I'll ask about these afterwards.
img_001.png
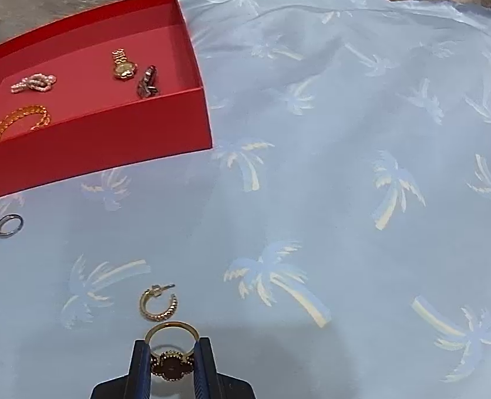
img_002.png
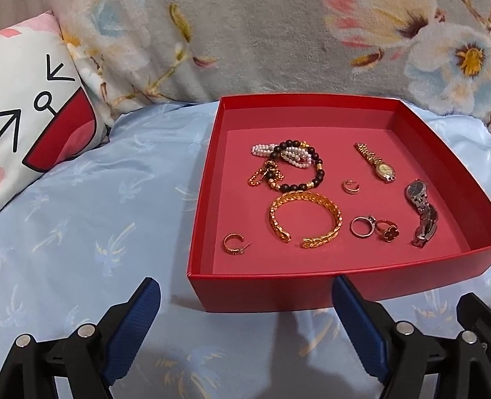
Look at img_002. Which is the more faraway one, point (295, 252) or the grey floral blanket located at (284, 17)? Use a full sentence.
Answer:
Of point (295, 252) and the grey floral blanket located at (284, 17), the camera is farther from the grey floral blanket located at (284, 17).
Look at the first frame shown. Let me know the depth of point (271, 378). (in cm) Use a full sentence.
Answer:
Point (271, 378) is at a depth of 13.6 centimeters.
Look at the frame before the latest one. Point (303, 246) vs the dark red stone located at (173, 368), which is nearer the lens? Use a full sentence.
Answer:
Looking at point (303, 246) and the dark red stone located at (173, 368), what sits nearer the lens is the dark red stone located at (173, 368).
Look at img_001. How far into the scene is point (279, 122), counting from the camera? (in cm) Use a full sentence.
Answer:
From where the picture was taken, point (279, 122) is about 26.2 centimeters away.
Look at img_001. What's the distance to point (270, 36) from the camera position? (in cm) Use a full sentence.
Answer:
Looking through the camera, point (270, 36) is about 35.3 centimeters away.
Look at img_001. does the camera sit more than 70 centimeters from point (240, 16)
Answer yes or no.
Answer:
No
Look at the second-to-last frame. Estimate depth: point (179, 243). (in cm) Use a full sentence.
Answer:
The z-distance from the camera to point (179, 243) is 19.0 centimeters.
